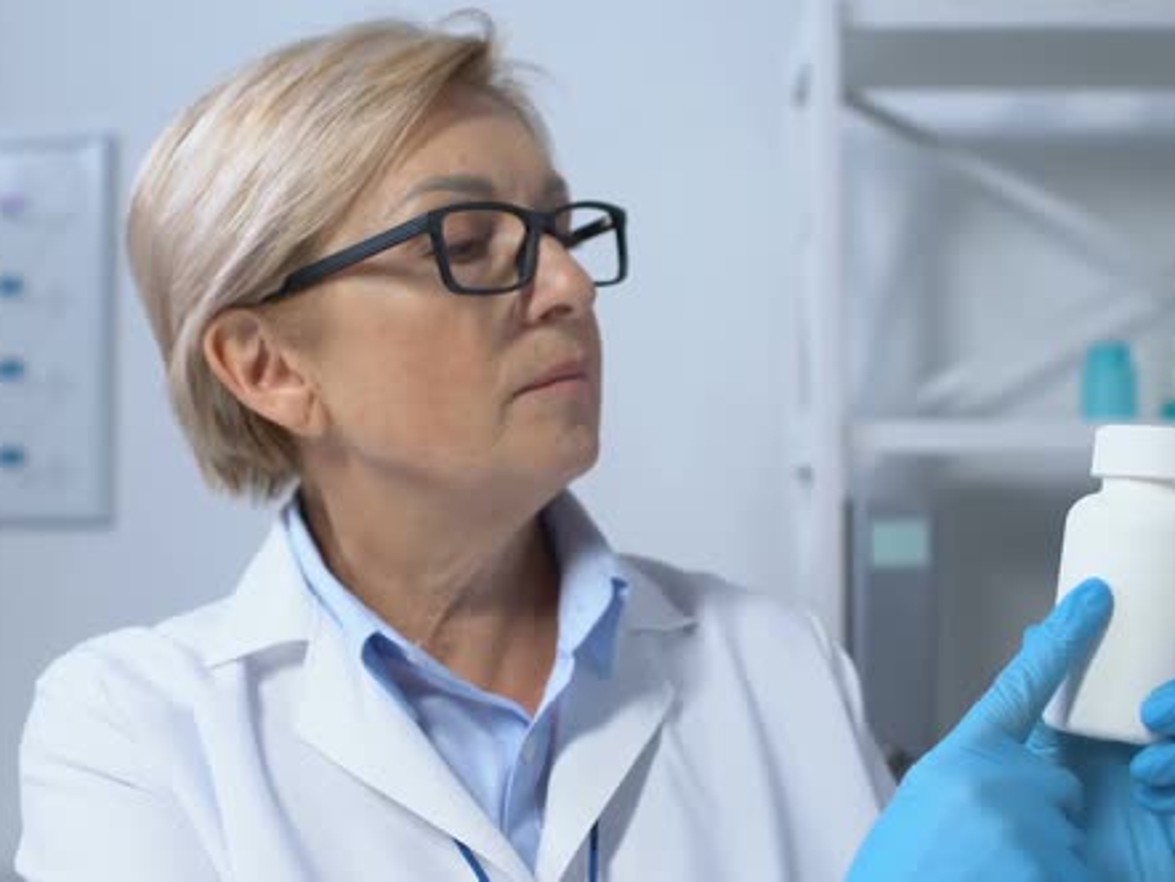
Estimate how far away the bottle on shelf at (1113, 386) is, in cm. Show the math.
Opposite edges: (1109, 339), (1109, 422)
True size ≈ 9.4 cm
Size in the image = 422 − 339 = 83 px
Focal length ≈ 1210 px
Distance = focal length × true size / size in the image = 1210 × 9.4 / 83 = 137.0 cm
